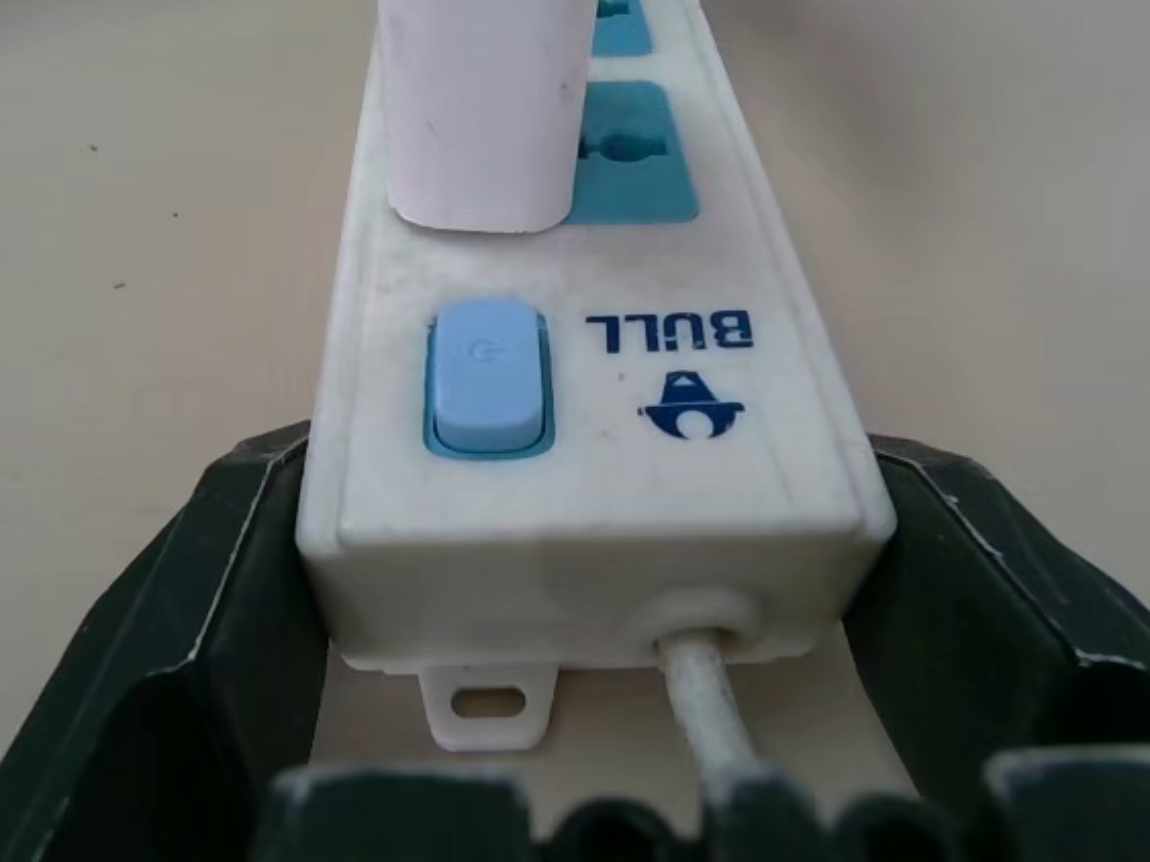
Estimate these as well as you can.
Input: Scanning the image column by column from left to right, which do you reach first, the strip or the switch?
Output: the switch
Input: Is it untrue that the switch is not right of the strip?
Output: no
